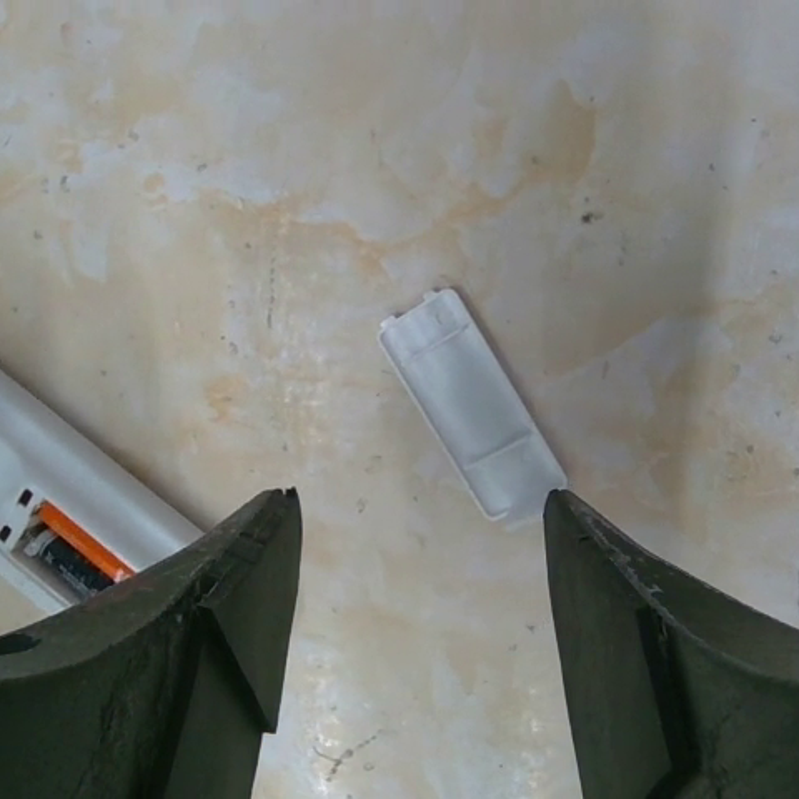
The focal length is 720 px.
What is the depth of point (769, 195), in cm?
14.3
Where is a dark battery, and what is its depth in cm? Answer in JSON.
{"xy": [69, 571], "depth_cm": 21.5}
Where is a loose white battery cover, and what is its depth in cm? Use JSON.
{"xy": [471, 408], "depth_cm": 17.7}
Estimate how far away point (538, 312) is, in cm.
16.5
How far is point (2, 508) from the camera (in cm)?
21.3
